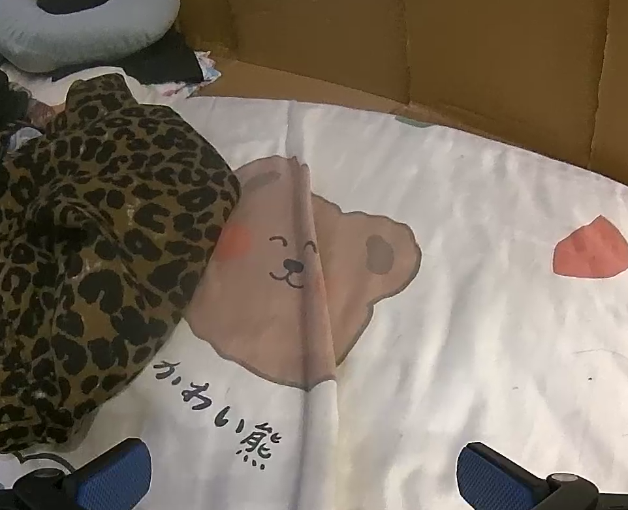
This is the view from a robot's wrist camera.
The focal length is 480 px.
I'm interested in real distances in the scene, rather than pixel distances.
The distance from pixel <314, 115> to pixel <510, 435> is 36.5 cm.
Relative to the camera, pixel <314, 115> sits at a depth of 48.3 cm.
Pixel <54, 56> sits 53.6 cm from the camera.
